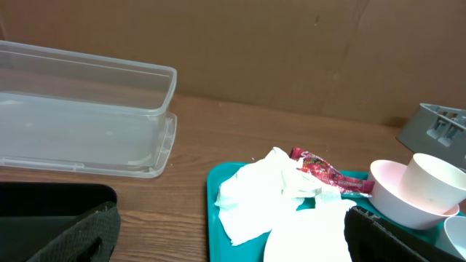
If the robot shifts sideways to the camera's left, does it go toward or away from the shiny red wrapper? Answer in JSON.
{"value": "away from"}

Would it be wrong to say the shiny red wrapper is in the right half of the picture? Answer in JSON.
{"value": "no"}

